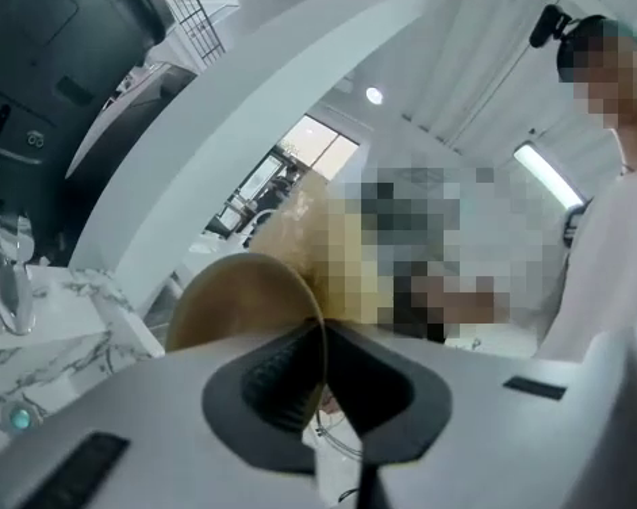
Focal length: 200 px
> Guess how far the surface at column 165, row 71 is from the lens.
The z-distance from the camera to the surface at column 165, row 71 is 512 millimeters.
> From the camera's viewpoint, is the surface at column 376, row 341 closer in than the bowl at pixel column 231, row 299? Return a boolean.
True
> Depth of the surface at column 425, row 104 from the viewer?
From where the picture was taken, the surface at column 425, row 104 is about 1493 millimeters away.
> Say the depth of the surface at column 402, row 103.
The distance between the lens and the surface at column 402, row 103 is 1610 millimeters.
> Depth estimate for the surface at column 263, row 368, please.
From the lens, the surface at column 263, row 368 is about 71 millimeters away.
> Of the surface at column 158, row 178 and the surface at column 250, row 370, which sits deeper in the scene?
Of the surface at column 158, row 178 and the surface at column 250, row 370, the camera is farther from the surface at column 158, row 178.
